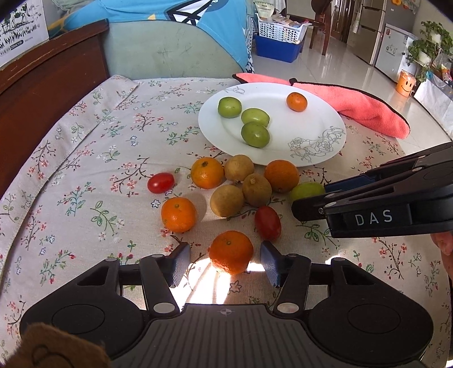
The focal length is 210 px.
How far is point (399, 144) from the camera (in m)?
0.289
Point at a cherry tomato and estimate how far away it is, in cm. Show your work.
Location: (159, 183)
Endpoints: (157, 173), (164, 192)
Apparent size = √((164 - 157)² + (192 - 173)²) = 20 px
Actual size ≈ 1.9 cm
Distance = focal length × actual size / apparent size = 210 × 1.9 / 20 = 19.9 cm
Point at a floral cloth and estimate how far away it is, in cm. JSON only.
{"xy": [79, 205], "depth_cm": 19.2}
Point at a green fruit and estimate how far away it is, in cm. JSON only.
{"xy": [254, 133], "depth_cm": 22.7}
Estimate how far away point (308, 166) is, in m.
0.224
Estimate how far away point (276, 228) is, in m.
0.166
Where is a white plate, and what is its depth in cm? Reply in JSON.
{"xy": [309, 137], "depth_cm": 25.4}
